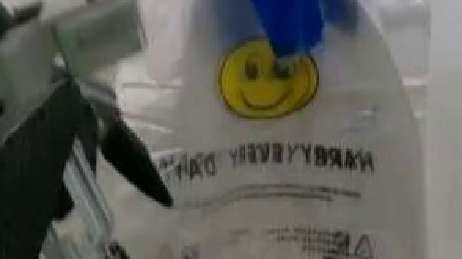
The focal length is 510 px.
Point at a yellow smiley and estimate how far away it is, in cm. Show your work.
Pixel: (263, 87)
Opposite edges: (219, 79), (318, 79)
Size in pixels = 318 - 219 = 99 px
Real size ~ 9.5 cm
Depth = focal length * real size / size in pixels = 510 * 9.5 / 99 = 48.9 cm
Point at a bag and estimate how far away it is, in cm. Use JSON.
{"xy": [286, 154], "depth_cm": 49.5}
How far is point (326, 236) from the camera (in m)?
0.486
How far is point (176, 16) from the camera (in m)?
0.441
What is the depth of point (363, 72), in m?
0.458
